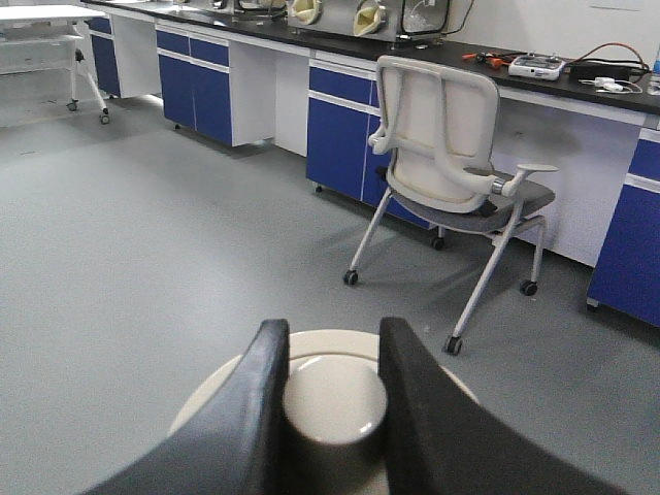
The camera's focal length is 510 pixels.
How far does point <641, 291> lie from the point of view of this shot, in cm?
About 169.6 cm from the camera.
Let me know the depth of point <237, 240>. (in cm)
Roughly 224.6 cm from the viewpoint.
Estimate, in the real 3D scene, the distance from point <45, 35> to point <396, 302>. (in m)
3.093 m
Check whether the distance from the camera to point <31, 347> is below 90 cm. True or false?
False.
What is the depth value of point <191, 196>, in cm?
I'd say 265.0 cm.
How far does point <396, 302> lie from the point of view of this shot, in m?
I'd say 1.882 m.
